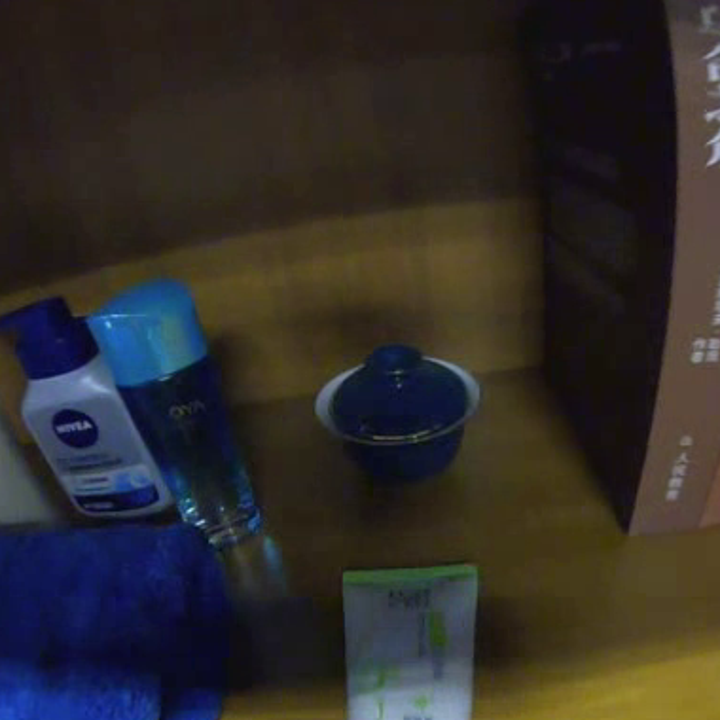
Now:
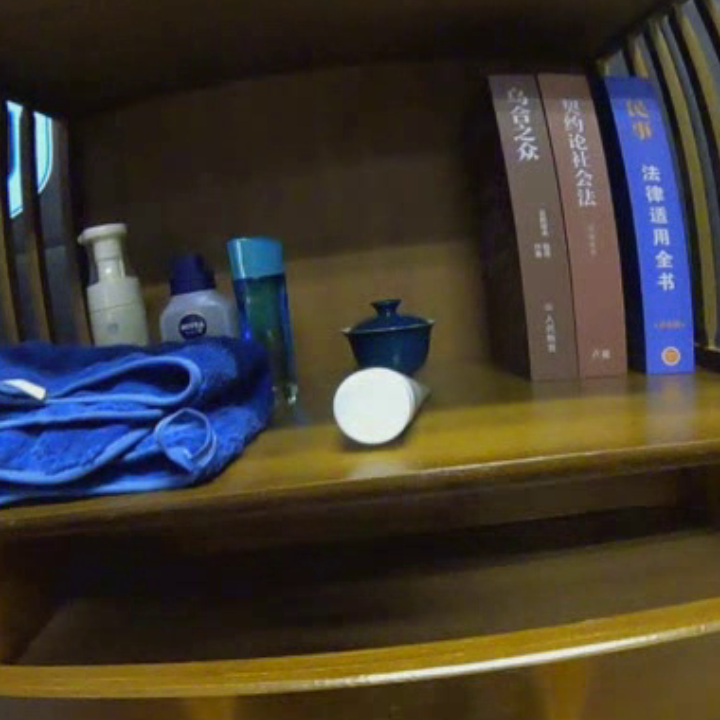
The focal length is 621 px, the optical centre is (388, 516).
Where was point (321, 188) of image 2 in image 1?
[267, 114]
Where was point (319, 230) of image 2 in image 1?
[267, 183]
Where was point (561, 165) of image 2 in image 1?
out of view
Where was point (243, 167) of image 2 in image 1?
[127, 89]
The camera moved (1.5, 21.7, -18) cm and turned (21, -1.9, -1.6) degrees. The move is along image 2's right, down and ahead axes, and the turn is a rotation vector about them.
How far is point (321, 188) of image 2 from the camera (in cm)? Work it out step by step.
In image 1: (267, 114)
Lens distortion: too large to triangulate
Depth by eye ≈ 49.8 cm
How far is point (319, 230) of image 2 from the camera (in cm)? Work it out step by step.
In image 1: (267, 183)
Lens distortion: too large to triangulate
Depth by eye ≈ 51.6 cm
